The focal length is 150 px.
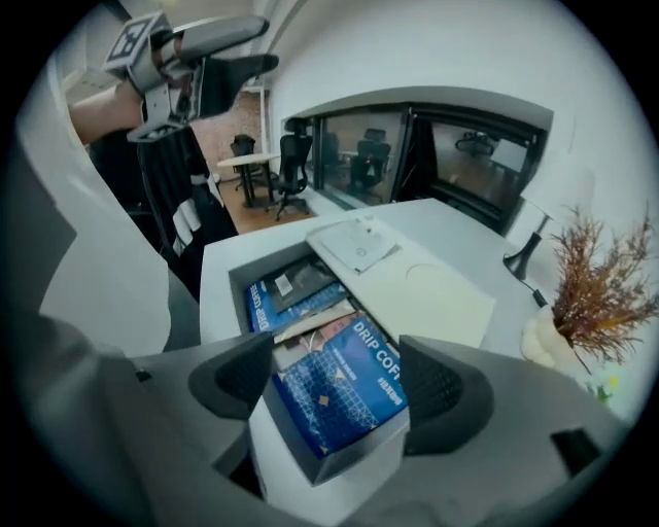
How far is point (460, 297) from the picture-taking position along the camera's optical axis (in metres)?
0.146

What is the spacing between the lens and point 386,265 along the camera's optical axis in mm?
187

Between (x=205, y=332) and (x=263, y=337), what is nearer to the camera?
(x=263, y=337)

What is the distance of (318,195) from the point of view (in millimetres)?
2388

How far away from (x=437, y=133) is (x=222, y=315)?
5.589ft

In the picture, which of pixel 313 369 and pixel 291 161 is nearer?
pixel 313 369

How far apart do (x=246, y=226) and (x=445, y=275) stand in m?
2.021

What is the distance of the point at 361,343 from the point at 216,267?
0.281m

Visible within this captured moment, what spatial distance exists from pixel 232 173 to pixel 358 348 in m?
4.330

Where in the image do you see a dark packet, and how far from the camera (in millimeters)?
(293,281), 199 millimeters

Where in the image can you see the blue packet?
(330, 408)

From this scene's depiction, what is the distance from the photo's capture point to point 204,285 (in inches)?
8.60

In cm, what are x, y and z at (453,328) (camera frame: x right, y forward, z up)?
(11.7, 11.9, -6.6)

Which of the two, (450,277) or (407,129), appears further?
(407,129)

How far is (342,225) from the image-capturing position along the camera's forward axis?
0.230 metres

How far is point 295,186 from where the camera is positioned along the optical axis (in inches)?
65.78

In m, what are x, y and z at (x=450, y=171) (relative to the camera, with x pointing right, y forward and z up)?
(1.067, 1.079, 0.805)

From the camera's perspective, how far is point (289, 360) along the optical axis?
0.154 meters

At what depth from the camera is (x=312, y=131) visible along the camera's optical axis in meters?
1.906

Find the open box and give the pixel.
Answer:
(350, 468)
